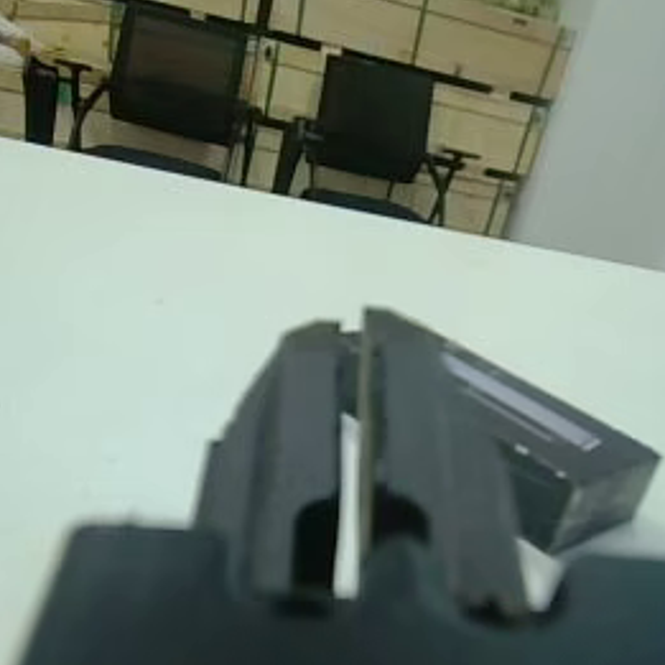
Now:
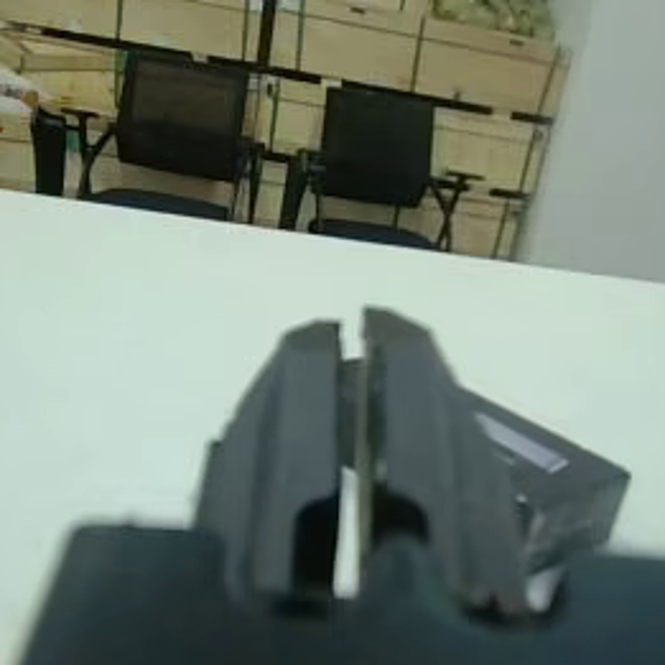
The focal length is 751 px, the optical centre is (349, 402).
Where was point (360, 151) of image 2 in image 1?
[357, 122]
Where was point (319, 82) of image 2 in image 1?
[319, 49]
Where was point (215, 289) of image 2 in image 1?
[228, 250]
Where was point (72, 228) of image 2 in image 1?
[70, 182]
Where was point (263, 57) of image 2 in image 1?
[263, 19]
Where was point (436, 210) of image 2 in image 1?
[431, 186]
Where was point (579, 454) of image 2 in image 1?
[611, 435]
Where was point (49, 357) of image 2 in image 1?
[70, 308]
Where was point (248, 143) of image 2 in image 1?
[243, 107]
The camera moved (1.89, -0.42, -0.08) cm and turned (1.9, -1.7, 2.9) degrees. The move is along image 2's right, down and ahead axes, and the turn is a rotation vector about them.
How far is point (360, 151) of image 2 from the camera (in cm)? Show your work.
Same point in image 1: (357, 122)
Lens distortion: small
Corrected for the turn = (357, 122) rotated by (-1.9, 1.7, -2.9) degrees = (366, 149)
Parallax in x = 366 - 360 = 6 px, too small to triangulate
Estimated depth ≈ 265.3 cm
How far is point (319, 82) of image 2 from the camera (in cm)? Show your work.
Same point in image 1: (319, 49)
Lens distortion: small
Corrected for the turn = (319, 49) rotated by (-1.9, 1.7, -2.9) degrees = (325, 81)
Parallax in x = 325 - 319 = 6 px, too small to triangulate
Estimated depth ≈ 290.8 cm
